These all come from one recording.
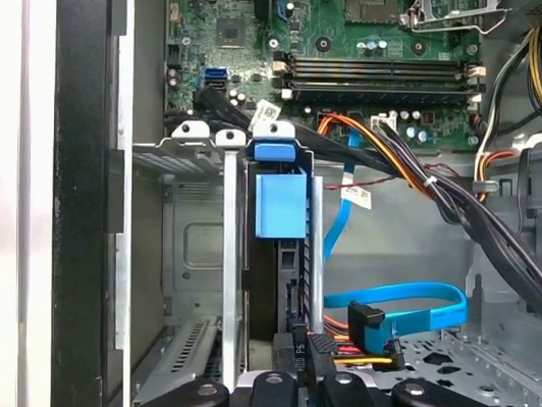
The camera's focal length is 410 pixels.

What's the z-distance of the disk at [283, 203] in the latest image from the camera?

6.6 inches.

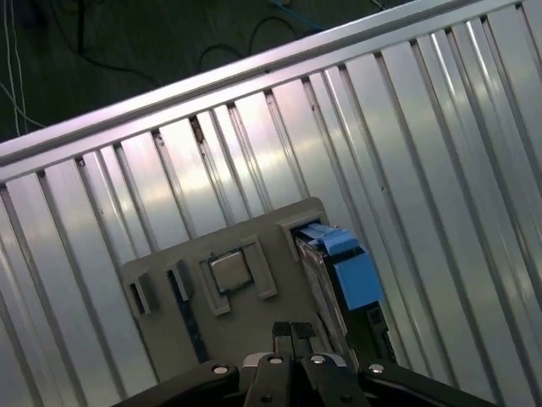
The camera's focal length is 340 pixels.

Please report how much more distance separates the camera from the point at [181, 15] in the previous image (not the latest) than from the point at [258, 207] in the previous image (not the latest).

5.5 inches.

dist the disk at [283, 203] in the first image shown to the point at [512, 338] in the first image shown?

8.8 inches.

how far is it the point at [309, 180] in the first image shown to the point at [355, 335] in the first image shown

2.7 inches.

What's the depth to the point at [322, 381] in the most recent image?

4.0 inches.

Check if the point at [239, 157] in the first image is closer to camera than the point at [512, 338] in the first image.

Yes.

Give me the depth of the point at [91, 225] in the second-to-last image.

5.8 inches.

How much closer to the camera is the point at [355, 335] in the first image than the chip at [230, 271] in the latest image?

5.8 inches.

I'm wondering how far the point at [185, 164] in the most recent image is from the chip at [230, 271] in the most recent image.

4.5 inches.

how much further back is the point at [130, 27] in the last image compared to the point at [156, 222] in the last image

32.3 inches.

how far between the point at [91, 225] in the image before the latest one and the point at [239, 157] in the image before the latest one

2.5 inches.

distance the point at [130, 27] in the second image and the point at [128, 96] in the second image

9.4 inches.

